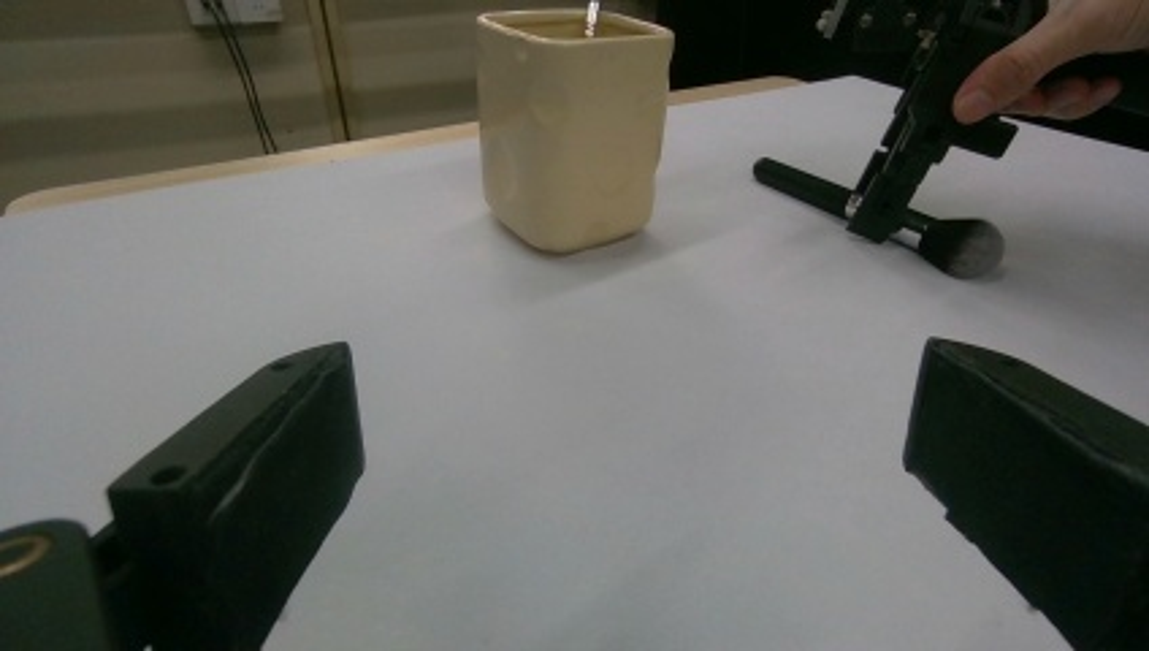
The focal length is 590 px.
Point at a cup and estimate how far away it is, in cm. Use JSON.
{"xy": [573, 88], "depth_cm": 26.4}
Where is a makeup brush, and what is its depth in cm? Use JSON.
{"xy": [963, 242], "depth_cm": 31.0}
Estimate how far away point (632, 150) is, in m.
0.301
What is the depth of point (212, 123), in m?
1.249
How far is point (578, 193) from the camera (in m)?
0.298
